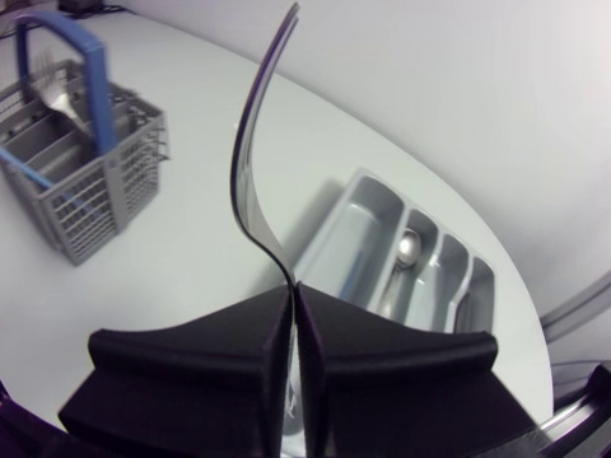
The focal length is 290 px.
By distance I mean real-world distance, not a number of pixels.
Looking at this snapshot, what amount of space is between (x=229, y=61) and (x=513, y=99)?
25.63 inches

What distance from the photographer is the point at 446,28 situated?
41.9 cm

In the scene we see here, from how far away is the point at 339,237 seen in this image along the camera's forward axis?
0.39 metres

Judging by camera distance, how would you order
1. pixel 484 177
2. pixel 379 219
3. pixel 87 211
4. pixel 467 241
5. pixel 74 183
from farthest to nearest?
pixel 484 177 > pixel 467 241 > pixel 379 219 > pixel 87 211 > pixel 74 183

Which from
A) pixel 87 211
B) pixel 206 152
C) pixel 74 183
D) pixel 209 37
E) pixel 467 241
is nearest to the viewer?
pixel 74 183

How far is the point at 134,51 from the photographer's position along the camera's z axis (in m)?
0.50

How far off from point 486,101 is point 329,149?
362 mm

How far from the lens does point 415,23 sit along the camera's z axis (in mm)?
441

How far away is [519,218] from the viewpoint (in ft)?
1.94

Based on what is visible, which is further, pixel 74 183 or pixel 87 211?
pixel 87 211

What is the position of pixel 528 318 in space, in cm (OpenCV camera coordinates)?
(47.6, 19.8, 46.0)

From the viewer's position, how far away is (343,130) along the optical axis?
22.45 inches

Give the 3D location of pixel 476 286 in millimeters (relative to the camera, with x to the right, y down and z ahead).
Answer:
(283, 99, 413)

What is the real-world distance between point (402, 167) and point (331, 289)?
35.7 cm

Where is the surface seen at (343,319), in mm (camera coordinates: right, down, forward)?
(9, 22, 67)

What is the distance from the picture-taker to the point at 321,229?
313 mm

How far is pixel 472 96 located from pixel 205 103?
534 mm

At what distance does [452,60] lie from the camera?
0.46 meters

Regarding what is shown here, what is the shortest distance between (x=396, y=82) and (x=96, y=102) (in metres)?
0.57

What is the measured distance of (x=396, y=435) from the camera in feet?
0.11

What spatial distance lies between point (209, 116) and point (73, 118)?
10.49 inches

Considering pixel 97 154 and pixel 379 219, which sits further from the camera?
pixel 379 219

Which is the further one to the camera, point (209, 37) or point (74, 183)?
point (209, 37)
